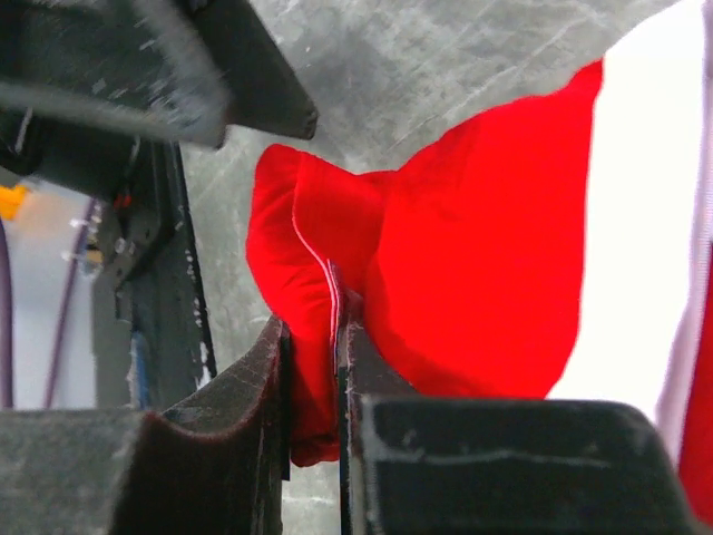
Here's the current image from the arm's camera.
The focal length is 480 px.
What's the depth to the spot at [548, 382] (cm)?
9.8 centimeters
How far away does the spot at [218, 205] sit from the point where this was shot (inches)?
10.5 inches
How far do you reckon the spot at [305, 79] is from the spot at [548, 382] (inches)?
7.6 inches
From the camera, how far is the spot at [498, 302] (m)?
0.110 meters
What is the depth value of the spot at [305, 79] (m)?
0.239 meters
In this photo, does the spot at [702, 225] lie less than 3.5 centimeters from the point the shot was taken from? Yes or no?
no
